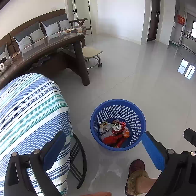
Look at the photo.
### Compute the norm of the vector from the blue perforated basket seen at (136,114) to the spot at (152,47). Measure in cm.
approx. 209.7 cm

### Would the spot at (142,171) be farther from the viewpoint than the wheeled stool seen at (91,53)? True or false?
false

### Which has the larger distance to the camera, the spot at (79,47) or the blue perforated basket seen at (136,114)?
the spot at (79,47)

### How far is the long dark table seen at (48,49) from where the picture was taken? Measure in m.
approx. 0.453 m

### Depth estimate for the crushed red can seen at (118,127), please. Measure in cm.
approx. 51.3 cm

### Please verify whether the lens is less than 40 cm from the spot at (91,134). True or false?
false

